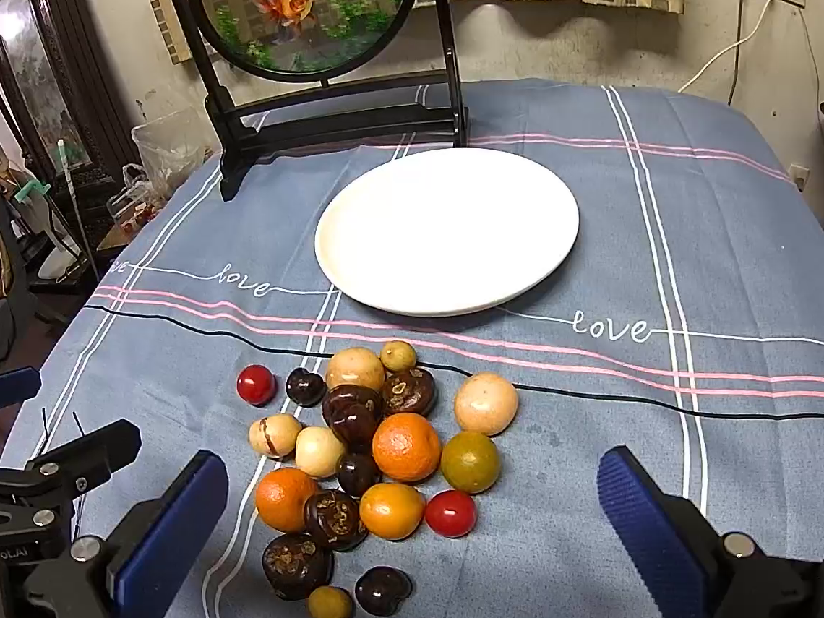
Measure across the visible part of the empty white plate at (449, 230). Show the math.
Actual size ≈ 25.5 cm
Opposite edges: (314, 249), (579, 216)
Size in the image = √((579 - 314)² + (249 - 216)²) = 267 px
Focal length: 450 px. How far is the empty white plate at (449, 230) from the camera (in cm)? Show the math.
Depth = focal length × actual size / size in the image = 450 × 25.5 / 267 = 43.0 cm
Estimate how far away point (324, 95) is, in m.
0.532
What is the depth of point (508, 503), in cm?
26.9
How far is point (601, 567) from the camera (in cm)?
22.6
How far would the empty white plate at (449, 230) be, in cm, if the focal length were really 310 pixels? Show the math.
Depth = focal length × actual size / size in the image = 310 × 25.5 / 267 = 29.6 cm
